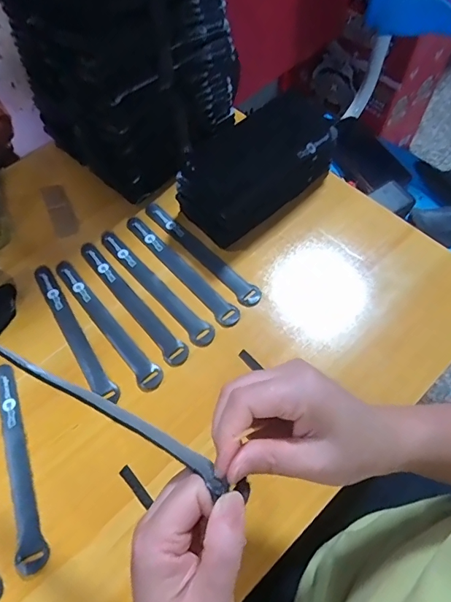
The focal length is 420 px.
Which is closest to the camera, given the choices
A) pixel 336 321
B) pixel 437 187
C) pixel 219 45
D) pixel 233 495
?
pixel 233 495

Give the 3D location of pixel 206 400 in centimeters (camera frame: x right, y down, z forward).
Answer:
(-2.0, 10.2, 42.3)

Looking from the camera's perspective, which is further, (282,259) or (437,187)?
(437,187)

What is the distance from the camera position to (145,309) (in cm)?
48.6

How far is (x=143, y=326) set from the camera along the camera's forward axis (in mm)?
475

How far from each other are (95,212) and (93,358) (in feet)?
0.725

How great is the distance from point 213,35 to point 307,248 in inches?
11.92

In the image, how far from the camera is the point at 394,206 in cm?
64.8

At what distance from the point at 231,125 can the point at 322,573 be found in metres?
0.585

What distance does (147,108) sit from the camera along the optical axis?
514mm

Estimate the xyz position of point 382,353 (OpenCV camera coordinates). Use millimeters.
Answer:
(180, 60, 475)

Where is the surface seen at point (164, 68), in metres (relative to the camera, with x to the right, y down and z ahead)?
(-0.075, -0.286, 0.510)

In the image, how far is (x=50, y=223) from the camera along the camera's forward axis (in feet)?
1.867

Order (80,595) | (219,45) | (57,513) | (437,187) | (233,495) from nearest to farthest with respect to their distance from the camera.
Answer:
1. (233,495)
2. (80,595)
3. (57,513)
4. (219,45)
5. (437,187)

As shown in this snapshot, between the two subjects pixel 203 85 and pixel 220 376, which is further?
pixel 203 85

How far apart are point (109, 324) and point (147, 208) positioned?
182 millimetres

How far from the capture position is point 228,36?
1.811ft

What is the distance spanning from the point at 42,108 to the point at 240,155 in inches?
11.97

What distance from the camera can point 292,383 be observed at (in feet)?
0.742

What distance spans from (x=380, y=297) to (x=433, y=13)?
0.657 m

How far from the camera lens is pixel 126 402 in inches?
16.89

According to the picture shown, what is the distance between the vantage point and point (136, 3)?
0.443m
